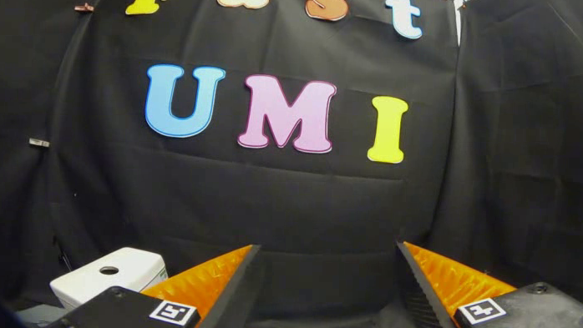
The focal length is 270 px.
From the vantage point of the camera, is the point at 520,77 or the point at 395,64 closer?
the point at 520,77

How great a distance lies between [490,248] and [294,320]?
3.107 ft

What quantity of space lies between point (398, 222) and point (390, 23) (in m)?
1.090

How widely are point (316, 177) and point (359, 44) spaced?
2.322 feet

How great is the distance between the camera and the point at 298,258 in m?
1.060

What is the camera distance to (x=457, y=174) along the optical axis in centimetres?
107.0

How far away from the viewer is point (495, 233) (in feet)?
2.692

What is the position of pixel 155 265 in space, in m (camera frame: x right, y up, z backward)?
(-0.363, -0.313, -0.610)

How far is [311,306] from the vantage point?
3.627 ft

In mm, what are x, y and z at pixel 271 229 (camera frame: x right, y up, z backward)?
(-85, -294, -1038)

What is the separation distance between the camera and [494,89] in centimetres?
89.3

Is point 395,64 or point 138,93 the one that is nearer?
point 138,93

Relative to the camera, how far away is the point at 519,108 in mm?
754

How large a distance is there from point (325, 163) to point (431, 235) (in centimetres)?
66.5

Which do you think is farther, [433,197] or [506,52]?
[433,197]

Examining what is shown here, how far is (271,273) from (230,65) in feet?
3.221

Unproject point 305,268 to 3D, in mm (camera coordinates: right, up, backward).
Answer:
(43, -502, -1070)

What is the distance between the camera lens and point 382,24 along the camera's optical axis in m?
1.103

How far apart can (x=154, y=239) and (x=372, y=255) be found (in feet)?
3.040

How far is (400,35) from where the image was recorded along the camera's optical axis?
111.0cm

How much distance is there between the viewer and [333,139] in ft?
3.510
